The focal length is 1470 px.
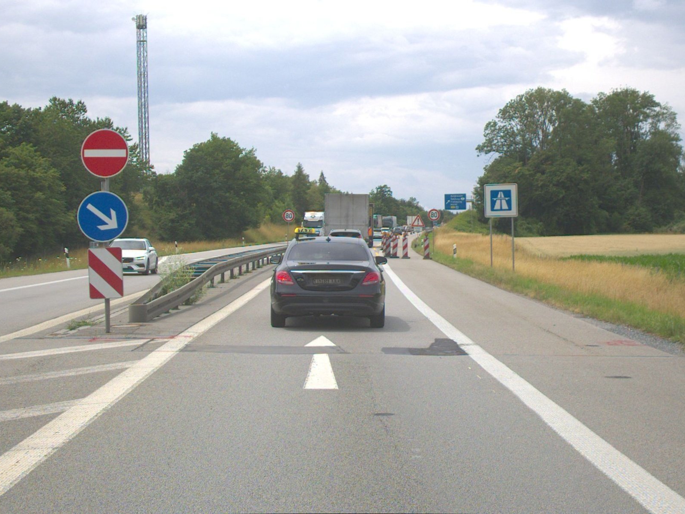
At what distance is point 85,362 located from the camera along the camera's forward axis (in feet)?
56.4

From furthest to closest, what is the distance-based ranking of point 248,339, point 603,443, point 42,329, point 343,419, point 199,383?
1. point 42,329
2. point 248,339
3. point 199,383
4. point 343,419
5. point 603,443

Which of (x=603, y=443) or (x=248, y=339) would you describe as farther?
(x=248, y=339)

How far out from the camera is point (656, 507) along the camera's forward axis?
27.5 feet

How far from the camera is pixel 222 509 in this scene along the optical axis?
818 centimetres

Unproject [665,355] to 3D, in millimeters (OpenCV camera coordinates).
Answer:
(4269, 1297, 19404)

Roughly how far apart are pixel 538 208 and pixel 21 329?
35.7 m

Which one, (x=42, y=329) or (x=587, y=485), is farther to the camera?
(x=42, y=329)

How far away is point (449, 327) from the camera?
2461 centimetres

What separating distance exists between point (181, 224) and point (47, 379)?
6988mm

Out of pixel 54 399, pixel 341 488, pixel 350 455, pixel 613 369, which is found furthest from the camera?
pixel 613 369

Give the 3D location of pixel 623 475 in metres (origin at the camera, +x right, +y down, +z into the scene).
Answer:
(1.83, 1.41, 9.54)

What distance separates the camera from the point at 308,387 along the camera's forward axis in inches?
582

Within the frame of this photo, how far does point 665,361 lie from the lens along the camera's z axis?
732 inches

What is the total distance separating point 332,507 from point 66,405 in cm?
514

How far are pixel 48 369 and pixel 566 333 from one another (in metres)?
9.91

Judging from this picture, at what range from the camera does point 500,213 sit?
56.5 metres

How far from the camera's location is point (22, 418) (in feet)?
39.4

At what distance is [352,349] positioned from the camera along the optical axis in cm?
1948

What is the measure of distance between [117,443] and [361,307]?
37.5 feet

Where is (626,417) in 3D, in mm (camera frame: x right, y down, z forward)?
(2428, 1362, 12559)

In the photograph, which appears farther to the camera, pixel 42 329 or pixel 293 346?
pixel 42 329

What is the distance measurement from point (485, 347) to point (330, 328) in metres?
4.12
